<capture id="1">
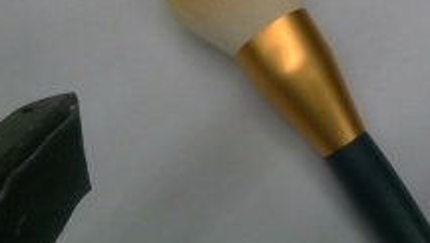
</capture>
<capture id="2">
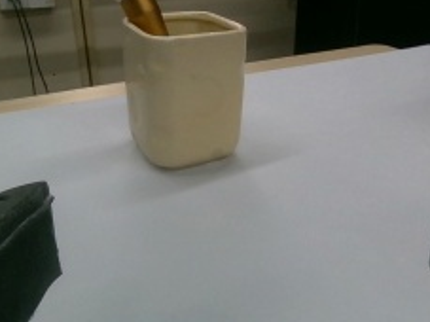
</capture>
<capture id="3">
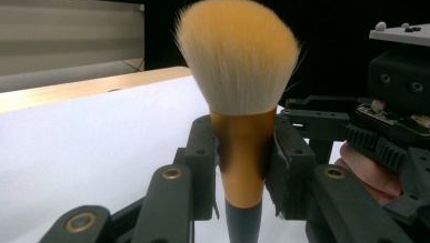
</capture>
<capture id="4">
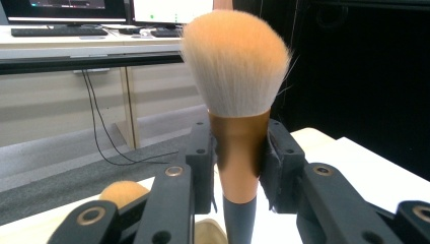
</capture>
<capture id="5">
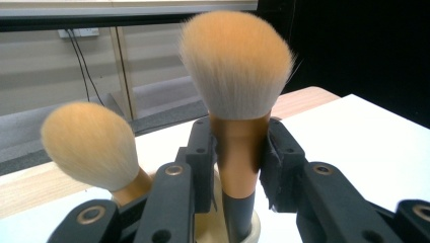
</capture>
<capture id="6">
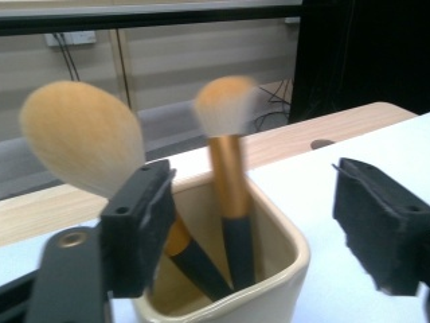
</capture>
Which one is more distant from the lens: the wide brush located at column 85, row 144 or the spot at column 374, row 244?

the wide brush located at column 85, row 144

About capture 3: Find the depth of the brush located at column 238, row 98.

about 3.0 in

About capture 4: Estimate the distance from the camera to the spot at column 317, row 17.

about 51.3 in

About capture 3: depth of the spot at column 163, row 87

about 19.3 in

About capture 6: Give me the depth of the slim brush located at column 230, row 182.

about 6.3 in

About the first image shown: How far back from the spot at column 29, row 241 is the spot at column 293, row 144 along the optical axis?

about 3.2 in

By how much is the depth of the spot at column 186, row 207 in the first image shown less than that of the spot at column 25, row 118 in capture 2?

10.6 in

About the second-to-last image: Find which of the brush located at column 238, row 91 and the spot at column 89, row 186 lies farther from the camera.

the spot at column 89, row 186

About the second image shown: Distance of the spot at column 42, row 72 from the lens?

about 56.9 in

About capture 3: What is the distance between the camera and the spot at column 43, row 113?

about 13.5 in

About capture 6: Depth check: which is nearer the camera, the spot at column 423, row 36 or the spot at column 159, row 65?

the spot at column 423, row 36

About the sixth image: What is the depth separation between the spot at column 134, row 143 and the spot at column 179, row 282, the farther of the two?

about 2.9 in

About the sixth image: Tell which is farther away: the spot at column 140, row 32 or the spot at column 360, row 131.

the spot at column 140, row 32

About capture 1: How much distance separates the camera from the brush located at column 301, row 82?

about 5.4 in

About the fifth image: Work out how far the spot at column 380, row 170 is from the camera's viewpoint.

about 13.2 in

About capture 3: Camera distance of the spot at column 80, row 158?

about 11.3 in

